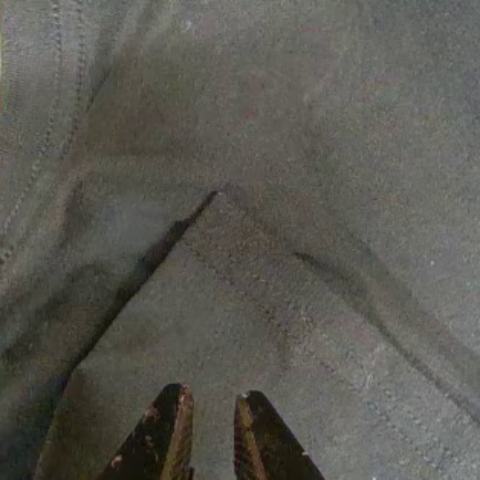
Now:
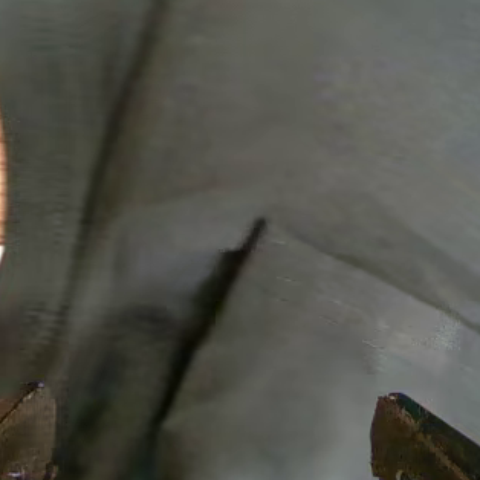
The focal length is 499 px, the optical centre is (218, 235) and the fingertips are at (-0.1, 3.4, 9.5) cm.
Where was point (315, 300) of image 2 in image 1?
[246, 278]
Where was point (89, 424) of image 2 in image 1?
[14, 350]
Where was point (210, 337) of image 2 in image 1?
[141, 291]
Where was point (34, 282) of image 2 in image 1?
out of view
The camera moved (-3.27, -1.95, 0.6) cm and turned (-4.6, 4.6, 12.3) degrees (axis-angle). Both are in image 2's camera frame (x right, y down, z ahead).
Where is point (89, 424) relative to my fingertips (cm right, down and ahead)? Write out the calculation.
Same point in image 1: (14, 350)
Lens distortion: small
Without the rotation = (14, 350) rotated by (4.6, -4.6, -12.3) degrees = (-4, 357)
Disparity in x = -4 - 89 = -93 px
Pixels from centre = -4 - 218 = -222 px
Depth = (focal length * move right - pixels from centre * move ahead) / disparity = (499 * (-3.27) - (-222) * 0.6) / (-93) = (-1631.73 - (-133.2)) / (-93) = -1498.53 / (-93) = 16.1 cm
Right of the camera = (x - centre x) * depth / focal length = (89 - 218) * 16.1 / 499 = -4.2 cm
Down from the camera = (y - centre y) * depth / focal length = (424 - 235) * 16.1 / 499 = 6.1 cm
Offset = (right, down, depth) - fingertips = (-4.2, 6.1, 16.1) - (-0.1, 3.4, 9.5) = (-4.1, 2.7, 6.6) cm
If I closed now, would that point be between the fingertips? no
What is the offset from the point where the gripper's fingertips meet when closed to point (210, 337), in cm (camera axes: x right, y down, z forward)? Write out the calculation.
Same point in image 1: (141, 291)
Lens distortion: small
Without the rotation = (141, 291) rotated by (4.6, -4.6, -12.3) degrees = (110, 271)
Disparity in x = 110 - 210 = -100 px
Pixels from centre = 110 - 218 = -108 px
Depth = (focal length * move right - pixels from centre * move ahead) / disparity = (499 * (-3.27) - (-108) * 0.6) / (-100) = (-1631.73 - (-64.8)) / (-100) = -1566.93 / (-100) = 15.7 cm
Right of the camera = (x - centre x) * depth / focal length = (210 - 218) * 15.7 / 499 = -0.3 cm
Down from the camera = (y - centre y) * depth / focal length = (337 - 235) * 15.7 / 499 = 3.2 cm
Offset = (right, down, depth) - fingertips = (-0.3, 3.2, 15.7) - (-0.1, 3.4, 9.5) = (-0.2, -0.2, 6.2) cm
If I closed now, would that point be between the fingertips? no
